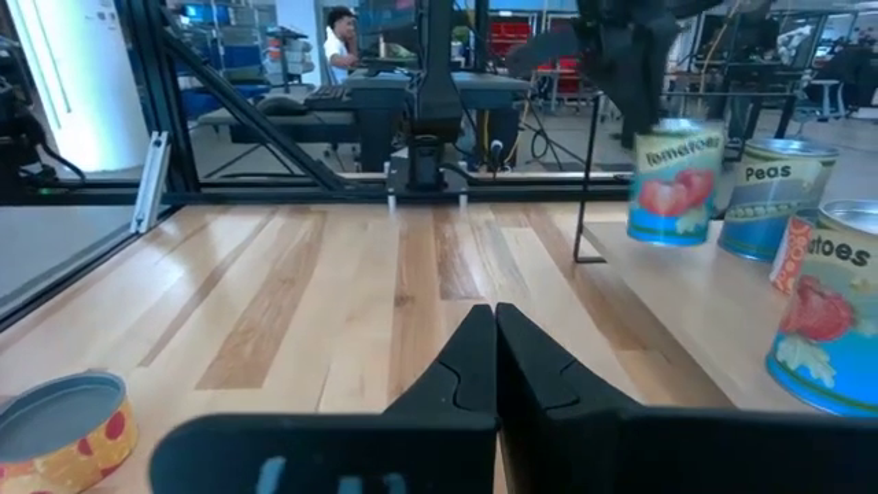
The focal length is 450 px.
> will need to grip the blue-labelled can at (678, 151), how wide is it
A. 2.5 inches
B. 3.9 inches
A
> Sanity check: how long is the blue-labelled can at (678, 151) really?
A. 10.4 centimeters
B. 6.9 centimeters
A
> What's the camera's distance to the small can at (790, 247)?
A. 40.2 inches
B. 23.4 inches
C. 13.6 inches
C
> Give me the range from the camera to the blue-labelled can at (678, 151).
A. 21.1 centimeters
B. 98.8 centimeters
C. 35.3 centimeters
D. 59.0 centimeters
C
